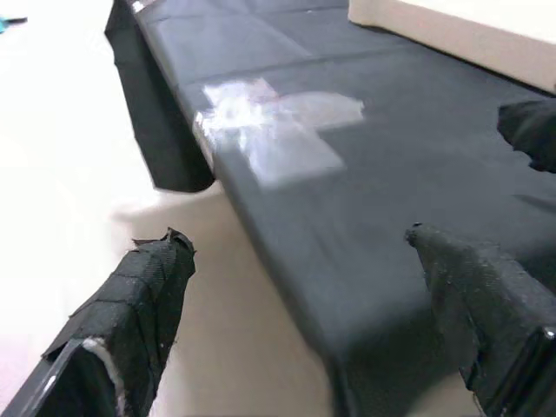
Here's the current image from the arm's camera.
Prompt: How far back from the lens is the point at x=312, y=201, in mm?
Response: Approx. 227 mm.

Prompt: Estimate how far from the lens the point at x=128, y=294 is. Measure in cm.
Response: Approx. 6.9 cm.

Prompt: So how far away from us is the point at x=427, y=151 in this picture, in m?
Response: Approx. 0.272 m.

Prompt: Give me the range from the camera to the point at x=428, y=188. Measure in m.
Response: Approx. 0.229 m.

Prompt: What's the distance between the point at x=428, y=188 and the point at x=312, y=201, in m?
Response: Approx. 0.078 m.

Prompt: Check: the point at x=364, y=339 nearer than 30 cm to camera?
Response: Yes.

